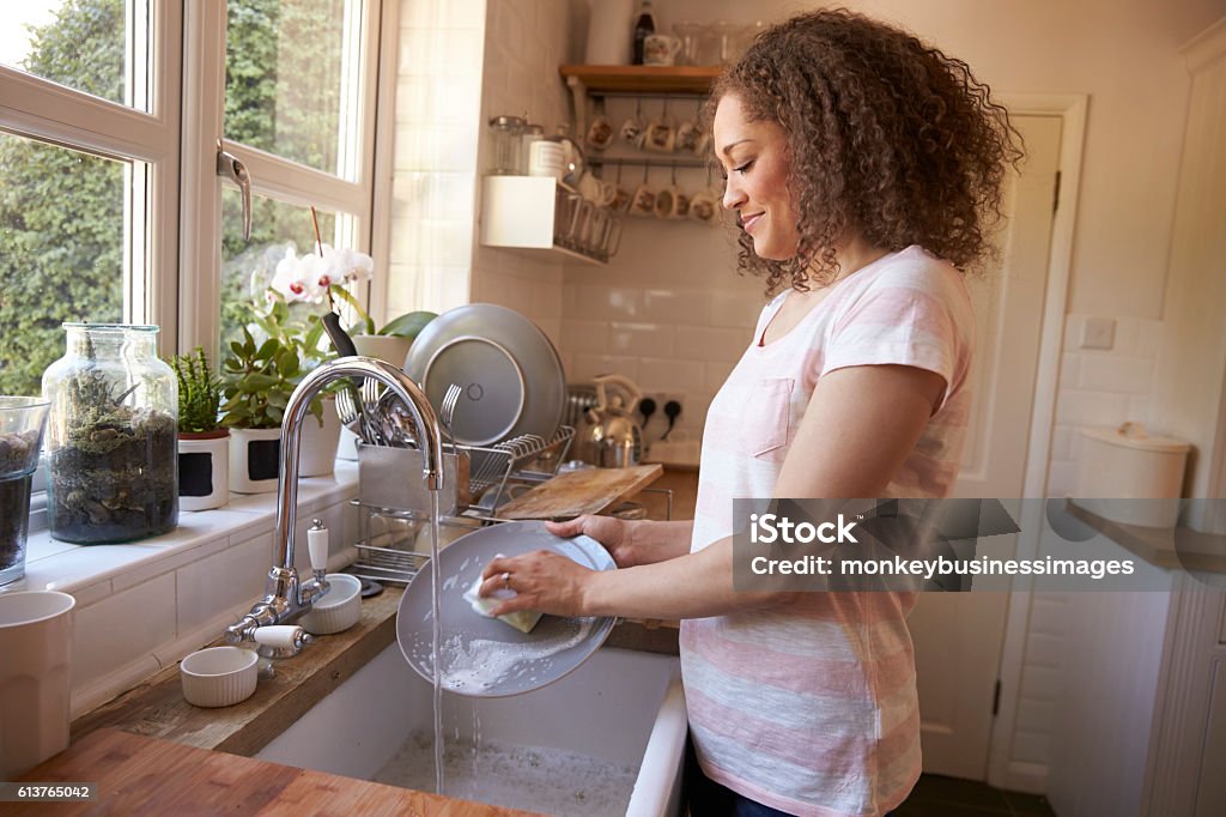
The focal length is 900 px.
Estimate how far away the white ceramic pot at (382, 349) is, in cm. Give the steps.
Endpoints: (354, 336), (407, 354)
Real size ≈ 10.7 cm
Size in pixels = √((407 - 354)² + (354 - 336)²) = 56 px
Distance from the camera = focal length · real size / size in pixels = 900 · 10.7 / 56 = 172.0 cm
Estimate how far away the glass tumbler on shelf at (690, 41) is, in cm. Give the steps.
Endpoints: (688, 21), (688, 65)
Real size ≈ 12.4 cm
Size in pixels = 65 - 21 = 44 px
Distance from the camera = focal length · real size / size in pixels = 900 · 12.4 / 44 = 253.6 cm
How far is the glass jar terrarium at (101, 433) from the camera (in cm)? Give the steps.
Endpoints: (108, 324), (108, 544)
Real size ≈ 25.2 cm
Size in pixels = 544 - 324 = 220 px
Distance from the camera = focal length · real size / size in pixels = 900 · 25.2 / 220 = 103.1 cm
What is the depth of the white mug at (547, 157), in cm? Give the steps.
Endpoints: (546, 139), (546, 177)
Real size ≈ 8.4 cm
Size in pixels = 177 - 139 = 38 px
Distance from the camera = focal length · real size / size in pixels = 900 · 8.4 / 38 = 198.9 cm
